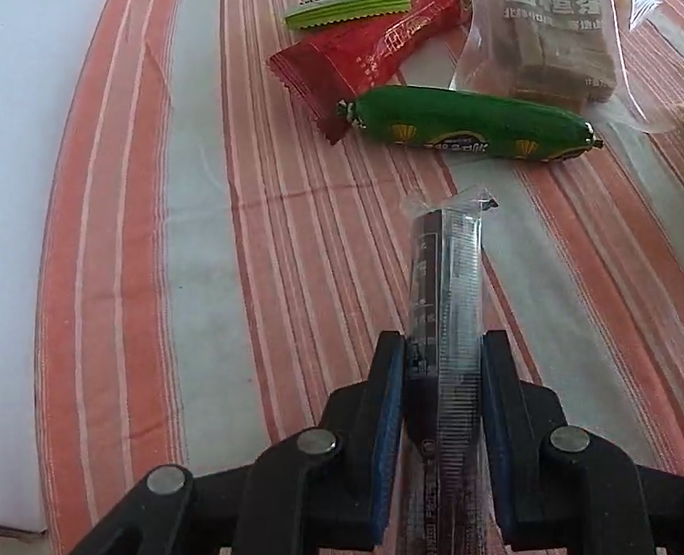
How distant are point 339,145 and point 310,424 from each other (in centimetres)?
11.0

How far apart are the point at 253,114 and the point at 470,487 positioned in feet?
0.558

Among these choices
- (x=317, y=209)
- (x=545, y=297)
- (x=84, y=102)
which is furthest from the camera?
(x=84, y=102)

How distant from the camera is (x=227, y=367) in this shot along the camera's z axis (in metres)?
0.151

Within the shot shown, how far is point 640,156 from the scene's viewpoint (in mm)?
192

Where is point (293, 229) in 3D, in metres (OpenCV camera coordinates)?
(-0.017, -0.017, 0.175)

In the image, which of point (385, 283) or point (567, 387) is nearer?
point (567, 387)

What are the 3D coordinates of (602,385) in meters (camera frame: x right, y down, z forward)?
(0.083, 0.038, 0.143)

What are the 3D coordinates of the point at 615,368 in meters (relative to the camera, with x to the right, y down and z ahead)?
(0.089, 0.033, 0.145)

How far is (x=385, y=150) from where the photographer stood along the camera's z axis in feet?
0.636

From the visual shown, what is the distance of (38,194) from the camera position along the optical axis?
0.173 meters

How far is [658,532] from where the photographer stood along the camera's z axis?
2.26 inches

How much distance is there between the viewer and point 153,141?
0.653 feet

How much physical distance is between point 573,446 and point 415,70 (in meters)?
0.196

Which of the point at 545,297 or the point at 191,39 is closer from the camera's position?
the point at 545,297

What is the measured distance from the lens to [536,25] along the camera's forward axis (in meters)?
0.197

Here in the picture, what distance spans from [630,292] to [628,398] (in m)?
0.042

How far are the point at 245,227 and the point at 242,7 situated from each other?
156 millimetres

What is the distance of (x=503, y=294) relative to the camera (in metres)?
0.161

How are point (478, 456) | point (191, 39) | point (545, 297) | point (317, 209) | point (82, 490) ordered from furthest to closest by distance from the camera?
point (191, 39), point (317, 209), point (545, 297), point (82, 490), point (478, 456)

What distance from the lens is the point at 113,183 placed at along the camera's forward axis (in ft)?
0.616

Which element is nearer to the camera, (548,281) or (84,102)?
(548,281)

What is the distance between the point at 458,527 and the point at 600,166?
6.43 inches
